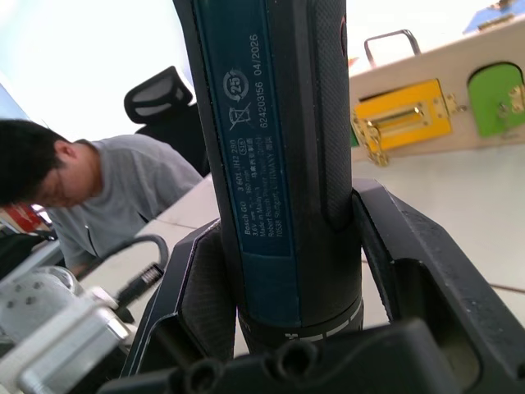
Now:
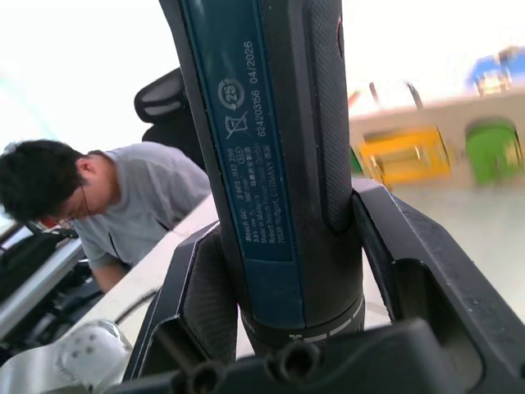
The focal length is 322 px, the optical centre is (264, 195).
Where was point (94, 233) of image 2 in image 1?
[72, 228]
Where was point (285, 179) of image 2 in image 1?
moved
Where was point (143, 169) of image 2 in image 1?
[129, 158]
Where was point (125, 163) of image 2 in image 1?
[110, 153]
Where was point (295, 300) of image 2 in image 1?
on the gripper
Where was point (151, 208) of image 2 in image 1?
[134, 202]
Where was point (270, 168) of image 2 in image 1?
moved
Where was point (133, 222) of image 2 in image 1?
[114, 216]
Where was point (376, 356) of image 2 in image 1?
on the gripper
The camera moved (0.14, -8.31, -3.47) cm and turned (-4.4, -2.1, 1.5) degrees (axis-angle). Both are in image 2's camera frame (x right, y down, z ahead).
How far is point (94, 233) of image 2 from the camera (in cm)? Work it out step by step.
Same point in image 1: (72, 228)
Lens distortion: small
Without the rotation = (72, 228) rotated by (4.4, 2.1, -1.5) degrees = (89, 207)
Shift in y = 207 - 233 = -26 px
Pixels from centre = 207 - 195 = 12 px
Depth = (focal length × move down - pixels from centre × move ahead) / shift = (322 × (-8.31) - 12 × (-3.47)) / (-26) = (-2675.82 - (-41.64)) / (-26) = -2634.18 / (-26) = 101.3 cm
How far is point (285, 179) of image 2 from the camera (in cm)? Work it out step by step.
Same point in image 1: it moved, so can't triangulate
Depth ≈ 6.3 cm
